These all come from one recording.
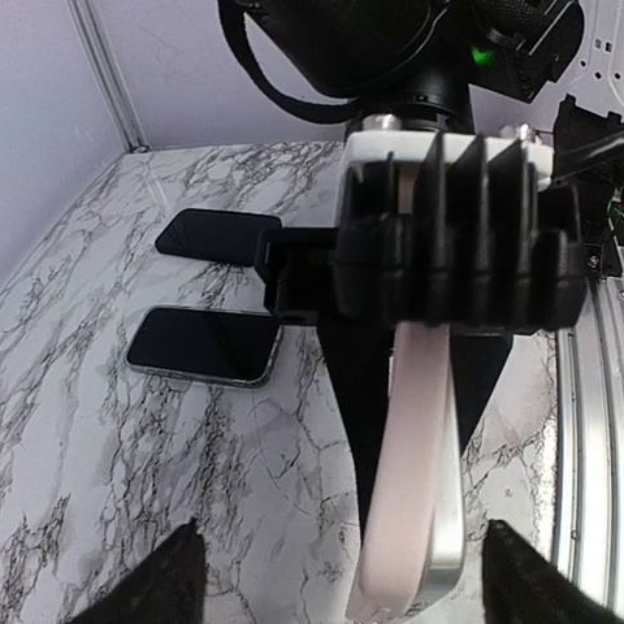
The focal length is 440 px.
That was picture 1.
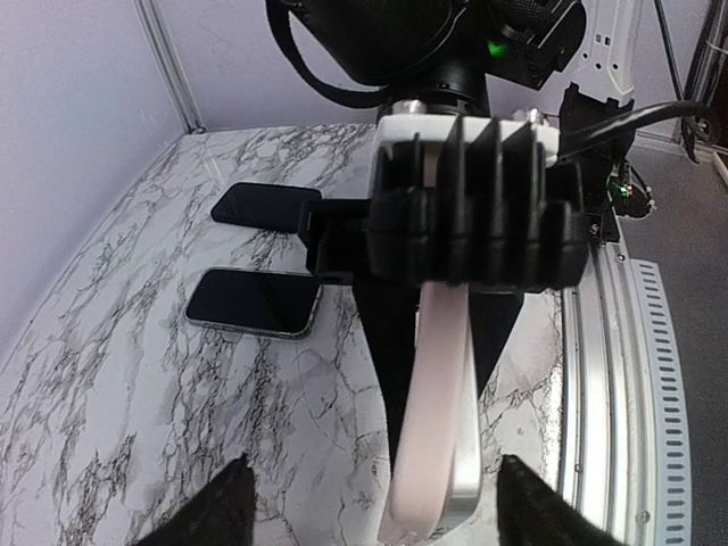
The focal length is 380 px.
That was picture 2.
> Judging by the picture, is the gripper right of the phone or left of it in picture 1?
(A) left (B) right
(B)
